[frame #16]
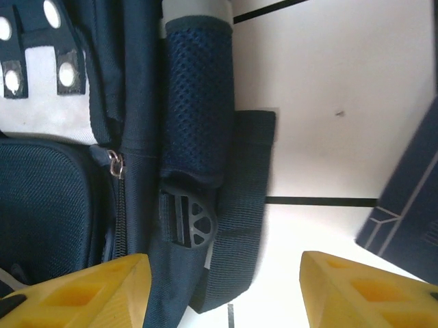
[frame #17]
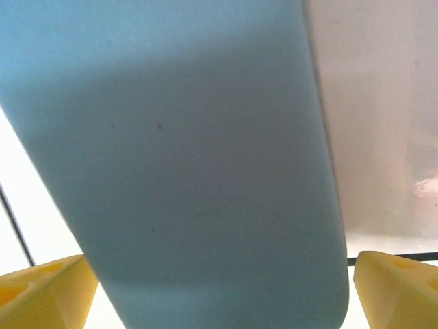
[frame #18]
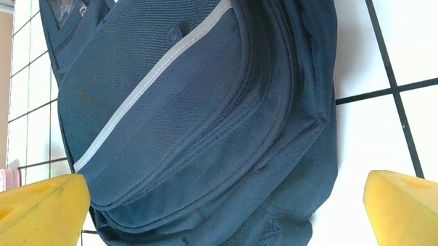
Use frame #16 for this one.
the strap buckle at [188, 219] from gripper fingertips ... 38 millimetres
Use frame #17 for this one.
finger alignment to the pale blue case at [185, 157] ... 12 millimetres to the left / 38 millimetres up
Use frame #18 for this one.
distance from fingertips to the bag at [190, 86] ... 101 millimetres
